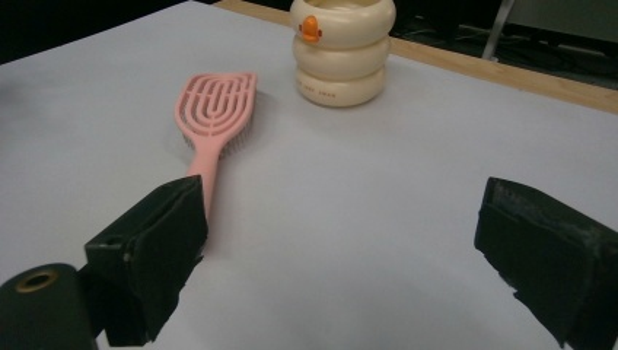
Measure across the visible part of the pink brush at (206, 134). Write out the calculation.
True size ≈ 5.8 cm
Endpoints: (175, 120), (235, 147)
Size in the image = sqrt((235 - 175)^2 + (147 - 120)^2) = 66 px
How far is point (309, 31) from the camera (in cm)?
28.4
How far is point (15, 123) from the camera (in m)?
0.347
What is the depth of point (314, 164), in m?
0.284
